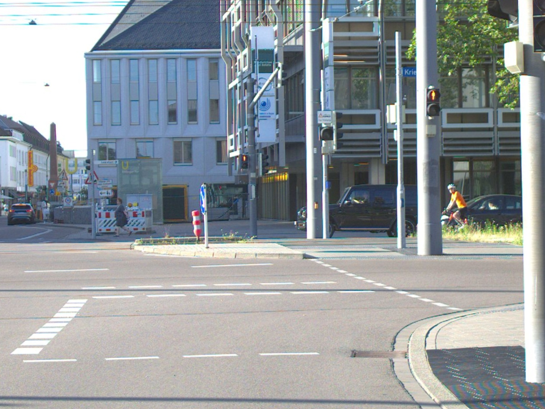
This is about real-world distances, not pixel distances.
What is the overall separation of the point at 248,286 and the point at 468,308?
4.42 m

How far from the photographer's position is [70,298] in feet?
66.8

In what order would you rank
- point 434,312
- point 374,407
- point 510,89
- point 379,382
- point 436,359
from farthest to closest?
point 510,89 > point 434,312 > point 436,359 > point 379,382 > point 374,407

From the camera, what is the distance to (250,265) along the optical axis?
26904 millimetres

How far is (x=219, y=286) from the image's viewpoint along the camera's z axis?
22809 mm

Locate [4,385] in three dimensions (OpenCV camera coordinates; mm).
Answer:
(-2039, 1368, 11429)

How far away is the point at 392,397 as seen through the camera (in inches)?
431

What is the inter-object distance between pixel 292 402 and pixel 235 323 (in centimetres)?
613

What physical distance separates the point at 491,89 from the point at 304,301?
49449 millimetres

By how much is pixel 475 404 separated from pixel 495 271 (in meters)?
15.2

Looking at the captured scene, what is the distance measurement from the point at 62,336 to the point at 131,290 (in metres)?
6.62

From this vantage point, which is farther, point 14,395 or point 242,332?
point 242,332

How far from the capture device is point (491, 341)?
14.6 metres

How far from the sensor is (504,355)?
1356 cm

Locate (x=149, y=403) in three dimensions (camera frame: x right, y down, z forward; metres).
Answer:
(-0.86, 1.38, 10.54)

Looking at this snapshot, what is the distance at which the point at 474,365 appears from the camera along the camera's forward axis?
42.5 feet

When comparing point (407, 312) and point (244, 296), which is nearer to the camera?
point (407, 312)

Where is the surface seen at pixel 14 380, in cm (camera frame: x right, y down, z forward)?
(-202, 137, 1177)

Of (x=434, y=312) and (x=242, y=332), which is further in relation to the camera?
(x=434, y=312)

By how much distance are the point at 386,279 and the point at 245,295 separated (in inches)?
149

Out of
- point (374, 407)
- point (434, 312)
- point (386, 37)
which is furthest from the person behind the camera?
point (386, 37)

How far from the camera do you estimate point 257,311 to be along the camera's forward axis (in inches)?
724

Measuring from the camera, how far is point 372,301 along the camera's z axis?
64.4ft
